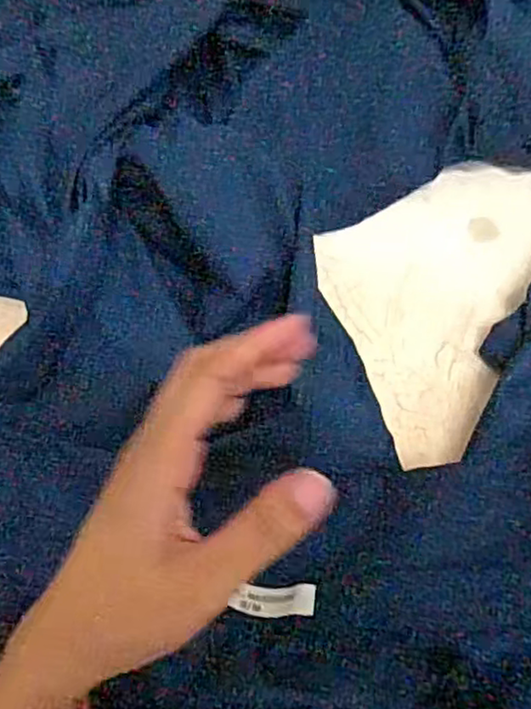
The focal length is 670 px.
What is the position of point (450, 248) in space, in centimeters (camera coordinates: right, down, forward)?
(12.9, -7.5, 48.0)

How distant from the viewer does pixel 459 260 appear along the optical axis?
1.562 ft

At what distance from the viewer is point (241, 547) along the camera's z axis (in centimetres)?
24.0

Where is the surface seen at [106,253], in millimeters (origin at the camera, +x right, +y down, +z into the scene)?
(-101, -64, 418)

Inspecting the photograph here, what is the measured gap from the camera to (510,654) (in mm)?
350

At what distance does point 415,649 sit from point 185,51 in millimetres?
402

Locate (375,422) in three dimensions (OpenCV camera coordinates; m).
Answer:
(0.067, 0.042, 0.422)

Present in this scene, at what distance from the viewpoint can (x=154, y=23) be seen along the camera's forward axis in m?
0.472

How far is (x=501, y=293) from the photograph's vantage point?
1.539 ft

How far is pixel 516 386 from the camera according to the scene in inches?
15.98

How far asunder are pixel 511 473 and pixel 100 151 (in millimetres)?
316

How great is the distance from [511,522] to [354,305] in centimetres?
16.7

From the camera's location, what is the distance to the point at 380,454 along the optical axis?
41.3 cm

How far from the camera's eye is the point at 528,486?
0.386 meters

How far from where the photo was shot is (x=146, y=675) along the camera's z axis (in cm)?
35.1
